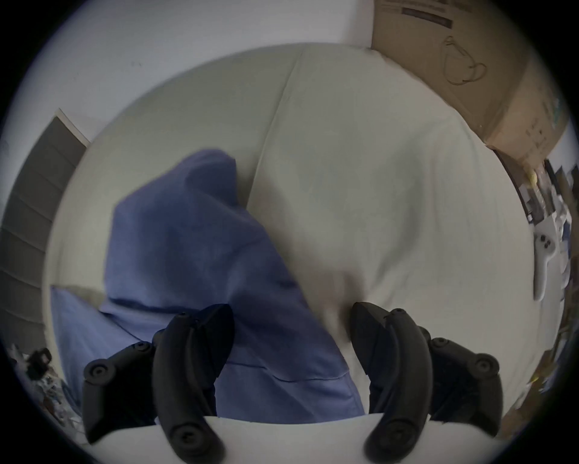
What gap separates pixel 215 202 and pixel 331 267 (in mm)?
90

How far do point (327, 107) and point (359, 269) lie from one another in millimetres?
167

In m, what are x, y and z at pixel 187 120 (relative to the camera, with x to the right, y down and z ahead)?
(-0.137, -0.151, 0.172)

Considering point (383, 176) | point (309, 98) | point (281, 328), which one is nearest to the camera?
point (281, 328)

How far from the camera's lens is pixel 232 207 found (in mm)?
118

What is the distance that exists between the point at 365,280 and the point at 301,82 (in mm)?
254

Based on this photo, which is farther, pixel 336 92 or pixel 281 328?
pixel 336 92

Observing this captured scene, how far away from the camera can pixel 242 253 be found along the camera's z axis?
10.8 centimetres

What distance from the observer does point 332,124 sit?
138 millimetres

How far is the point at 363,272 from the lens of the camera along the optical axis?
0.093 metres

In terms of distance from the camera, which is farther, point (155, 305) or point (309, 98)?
point (309, 98)

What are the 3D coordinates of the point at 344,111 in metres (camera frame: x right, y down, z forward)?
(0.059, -0.128, 0.147)

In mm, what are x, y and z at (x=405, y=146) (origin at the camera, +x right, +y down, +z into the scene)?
(110, -81, 125)

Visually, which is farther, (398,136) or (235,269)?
(398,136)

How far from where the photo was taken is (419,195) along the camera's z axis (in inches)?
4.23

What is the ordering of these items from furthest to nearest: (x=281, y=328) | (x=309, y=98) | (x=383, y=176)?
(x=309, y=98) > (x=383, y=176) > (x=281, y=328)

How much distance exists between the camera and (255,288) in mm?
100

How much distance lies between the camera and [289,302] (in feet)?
0.312

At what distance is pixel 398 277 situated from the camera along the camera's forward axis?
0.295ft

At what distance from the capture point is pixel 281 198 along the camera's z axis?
11.4 centimetres

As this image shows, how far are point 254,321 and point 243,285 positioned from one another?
2.4 centimetres

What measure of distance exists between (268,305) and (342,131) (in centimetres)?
15.3

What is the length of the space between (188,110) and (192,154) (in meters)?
0.130
